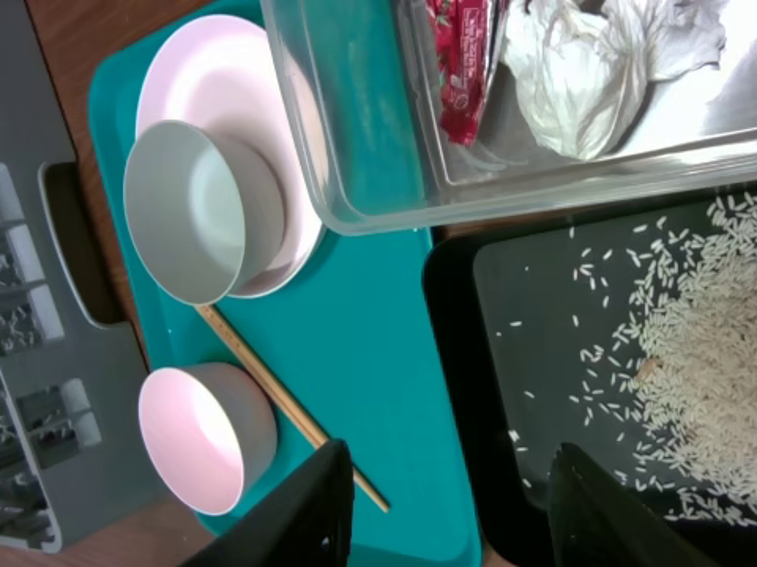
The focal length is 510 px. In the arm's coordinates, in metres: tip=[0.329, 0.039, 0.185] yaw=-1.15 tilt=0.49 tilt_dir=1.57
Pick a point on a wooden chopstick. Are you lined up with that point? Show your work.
Wooden chopstick: at (275, 391)
Where the gripper would land: (614, 273)
Gap right in the picture ≈ -0.241 m
Gap up in the picture ≈ -0.116 m
Picture right, in the arm's axes = (cos(yaw), sin(yaw)) = (cos(-1.15), sin(-1.15)) = (0.408, -0.913)
Picture up, in the arm's axes = (-sin(yaw), cos(yaw)) = (0.913, 0.408)
Move = gap right · picture right + gap up · picture up = -0.241 · (0.408, -0.913) + (-0.116) · (0.913, 0.408) = (-0.204, 0.173) m
Goal = tip + move = (0.329, 0.039) + (-0.204, 0.173) = (0.125, 0.212) m
Distance to move = √((-0.204)² + 0.173²) = 0.267 m
Lined up (within 0.02 m)? 0.267 ≥ 0.02, so no
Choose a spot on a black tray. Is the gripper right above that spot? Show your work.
Black tray: at (461, 274)
Where the gripper would land: (614, 273)
Gap right in the picture ≈ -0.083 m
Gap up in the picture ≈ -0.008 m
Picture right, in the arm's axes = (cos(yaw), sin(yaw)) = (cos(-1.15), sin(-1.15)) = (0.408, -0.913)
Picture up, in the arm's axes = (-sin(yaw), cos(yaw)) = (0.913, 0.408)
Move = gap right · picture right + gap up · picture up = -0.083 · (0.408, -0.913) + (-0.008) · (0.913, 0.408) = (-0.041, 0.073) m
Goal = tip + move = (0.329, 0.039) + (-0.041, 0.073) = (0.288, 0.112) m
Distance to move = √((-0.041)² + 0.073²) = 0.084 m
Lined up (within 0.02 m)? 0.084 ≥ 0.02, so no
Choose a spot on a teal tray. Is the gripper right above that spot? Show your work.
Teal tray: at (338, 331)
Where the gripper would land: (614, 273)
Gap right in the picture ≈ -0.181 m
Gap up in the picture ≈ -0.060 m
Picture right, in the arm's axes = (cos(yaw), sin(yaw)) = (cos(-1.15), sin(-1.15)) = (0.408, -0.913)
Picture up, in the arm's axes = (-sin(yaw), cos(yaw)) = (0.913, 0.408)
Move = gap right · picture right + gap up · picture up = -0.181 · (0.408, -0.913) + (-0.060) · (0.913, 0.408) = (-0.129, 0.141) m
Goal = tip + move = (0.329, 0.039) + (-0.129, 0.141) = (0.200, 0.180) m
Distance to move = √((-0.129)² + 0.141²) = 0.191 m
Lined up (within 0.02 m)? 0.191 ≥ 0.02, so no
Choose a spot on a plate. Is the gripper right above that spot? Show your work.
Plate: at (208, 88)
Where the gripper would land: (614, 273)
Gap right in the picture ≈ -0.286 m
Gap up in the picture ≈ 0.106 m
Picture right, in the arm's axes = (cos(yaw), sin(yaw)) = (cos(-1.15), sin(-1.15)) = (0.408, -0.913)
Picture up, in the arm's axes = (-sin(yaw), cos(yaw)) = (0.913, 0.408)
Move = gap right · picture right + gap up · picture up = -0.286 · (0.408, -0.913) + 0.106 · (0.913, 0.408) = (-0.020, 0.304) m
Goal = tip + move = (0.329, 0.039) + (-0.020, 0.304) = (0.309, 0.343) m
Distance to move = √((-0.020)² + 0.304²) = 0.305 m
Lined up (within 0.02 m)? 0.305 ≥ 0.02, so no
